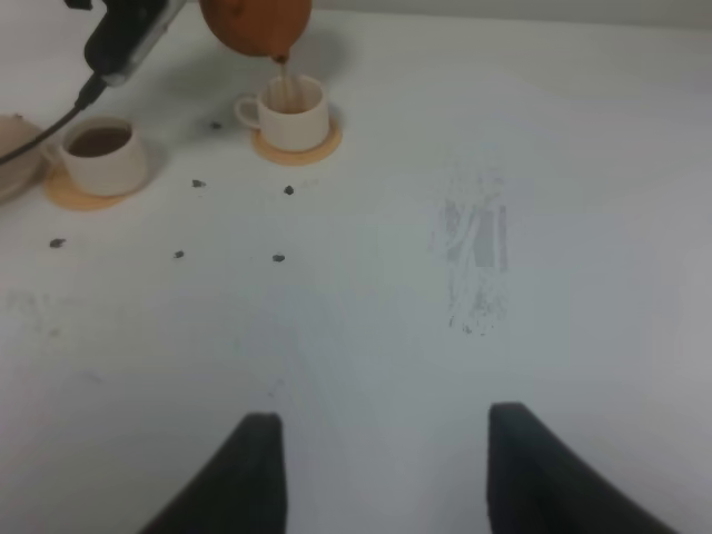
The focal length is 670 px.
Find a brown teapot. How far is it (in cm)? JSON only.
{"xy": [250, 27], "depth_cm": 44.8}
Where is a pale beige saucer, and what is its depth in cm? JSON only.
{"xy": [60, 189], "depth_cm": 50.5}
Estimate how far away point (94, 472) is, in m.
0.355
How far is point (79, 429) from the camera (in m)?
0.373
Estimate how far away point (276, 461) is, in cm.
11.0
